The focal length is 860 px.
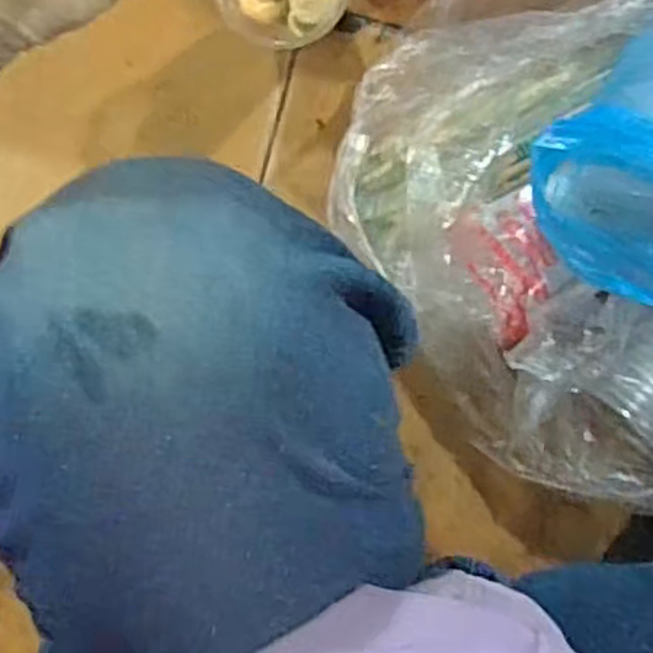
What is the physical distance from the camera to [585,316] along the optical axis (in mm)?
562

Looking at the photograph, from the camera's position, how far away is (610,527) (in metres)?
0.651

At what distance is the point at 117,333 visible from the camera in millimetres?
227

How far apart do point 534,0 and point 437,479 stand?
0.354 meters

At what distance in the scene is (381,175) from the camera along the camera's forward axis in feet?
1.979

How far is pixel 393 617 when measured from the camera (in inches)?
14.15

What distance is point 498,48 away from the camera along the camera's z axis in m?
0.525

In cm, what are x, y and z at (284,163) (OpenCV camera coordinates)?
(-3.0, -12.2, 63.6)

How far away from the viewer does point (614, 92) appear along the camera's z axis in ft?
1.639

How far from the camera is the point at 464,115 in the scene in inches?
21.92

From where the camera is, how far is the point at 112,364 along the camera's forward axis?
8.96 inches

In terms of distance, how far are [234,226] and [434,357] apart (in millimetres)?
322

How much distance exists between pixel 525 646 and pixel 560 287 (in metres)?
0.299

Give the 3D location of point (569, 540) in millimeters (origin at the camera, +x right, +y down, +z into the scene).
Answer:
(188, 163, 666)

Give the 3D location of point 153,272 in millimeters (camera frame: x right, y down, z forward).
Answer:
(-46, -15, 232)

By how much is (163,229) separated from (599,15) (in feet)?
1.190

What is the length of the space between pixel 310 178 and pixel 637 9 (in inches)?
10.10
